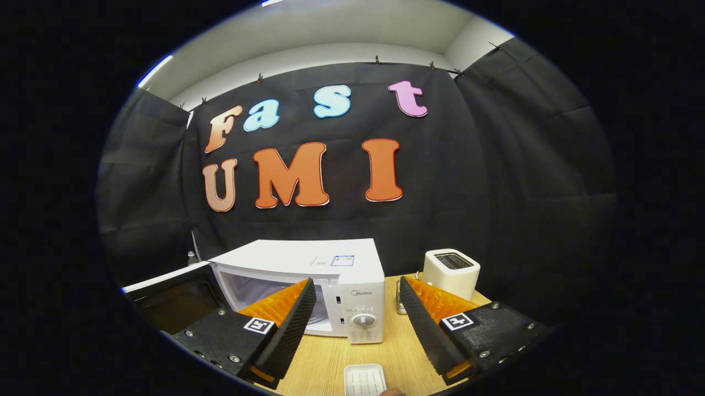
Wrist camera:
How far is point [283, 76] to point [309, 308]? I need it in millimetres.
1139

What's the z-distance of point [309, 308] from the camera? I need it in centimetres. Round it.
11

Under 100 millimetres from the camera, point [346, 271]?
no

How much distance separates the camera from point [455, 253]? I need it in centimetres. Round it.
48

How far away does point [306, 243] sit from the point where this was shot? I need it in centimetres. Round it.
49

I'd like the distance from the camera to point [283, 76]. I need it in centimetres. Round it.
69

